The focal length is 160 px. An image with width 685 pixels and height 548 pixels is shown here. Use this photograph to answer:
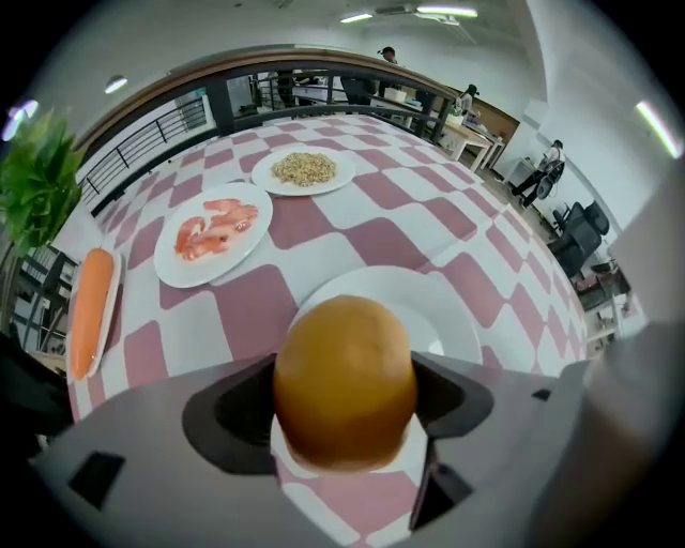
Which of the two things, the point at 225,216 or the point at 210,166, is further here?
the point at 210,166

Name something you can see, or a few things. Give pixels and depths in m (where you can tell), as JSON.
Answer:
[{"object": "white plate", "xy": [455, 311], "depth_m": 0.131}, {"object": "carrot", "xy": [92, 311]}, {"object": "bun", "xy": [346, 364], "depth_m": 0.072}]

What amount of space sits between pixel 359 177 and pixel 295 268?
18.2cm

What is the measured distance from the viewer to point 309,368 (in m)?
0.073

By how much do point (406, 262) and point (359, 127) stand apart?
46.5 centimetres

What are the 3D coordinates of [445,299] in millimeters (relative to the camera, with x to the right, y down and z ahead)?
(96, 23, 136)

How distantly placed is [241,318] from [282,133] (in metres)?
0.443

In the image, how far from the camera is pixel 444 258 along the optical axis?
17.0 centimetres

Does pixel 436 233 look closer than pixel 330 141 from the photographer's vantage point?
Yes

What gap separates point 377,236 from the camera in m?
0.175

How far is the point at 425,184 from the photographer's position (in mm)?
244

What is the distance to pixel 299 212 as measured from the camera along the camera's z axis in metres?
0.181

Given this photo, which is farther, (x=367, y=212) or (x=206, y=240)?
(x=367, y=212)

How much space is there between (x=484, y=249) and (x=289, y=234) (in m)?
0.261

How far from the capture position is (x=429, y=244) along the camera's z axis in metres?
0.177

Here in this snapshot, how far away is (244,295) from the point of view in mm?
130

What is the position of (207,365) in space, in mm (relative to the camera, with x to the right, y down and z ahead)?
(-111, 74, 98)

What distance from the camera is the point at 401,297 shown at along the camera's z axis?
0.456 ft
